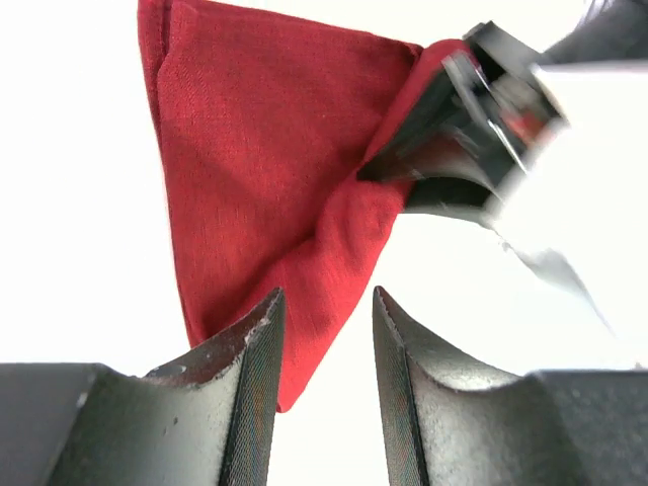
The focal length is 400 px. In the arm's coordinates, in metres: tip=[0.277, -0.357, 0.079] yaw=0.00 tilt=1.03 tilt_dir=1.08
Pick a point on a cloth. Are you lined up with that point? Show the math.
Cloth: pixel (273, 105)
Going straight down, the gripper lands at: (244, 278)
Offset right in the picture ≈ 0.018 m
Offset up in the picture ≈ 0.091 m
Picture right, in the arm's axes = (cos(yaw), sin(yaw)) = (cos(0.00), sin(0.00)) = (1.000, 0.000)
Picture up, in the arm's axes = (-sin(yaw), cos(yaw)) = (0.000, 1.000)
Move = offset right × picture right + offset up × picture up = 0.018 × (1.000, 0.000) + 0.091 × (0.000, 1.000) = (0.018, 0.091) m
Target = tip + move = (0.277, -0.357) + (0.018, 0.091) = (0.295, -0.266) m
Length of the move = √(0.018² + 0.091²) = 0.093 m
Lined up (within 0.02 m)? 0.093 ≥ 0.02, so no
